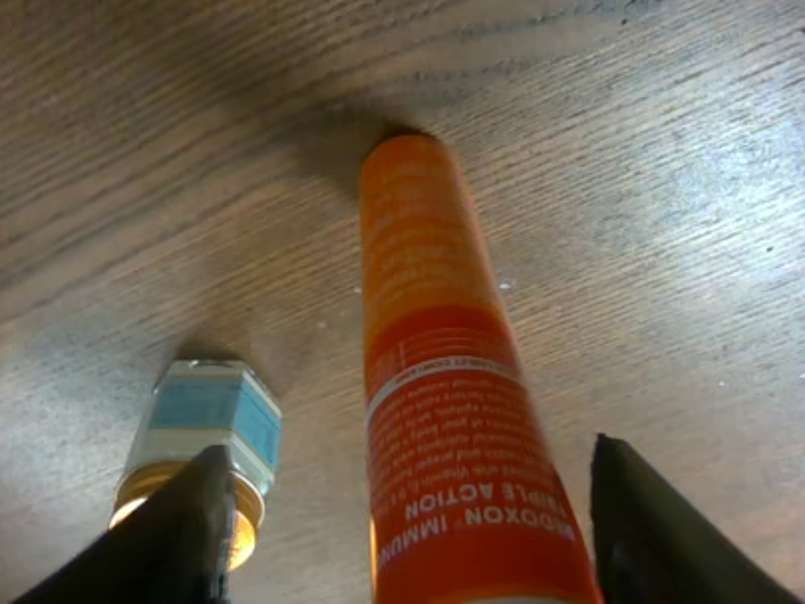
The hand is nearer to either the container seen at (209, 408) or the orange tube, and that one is the orange tube.
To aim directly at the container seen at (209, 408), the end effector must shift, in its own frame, down.
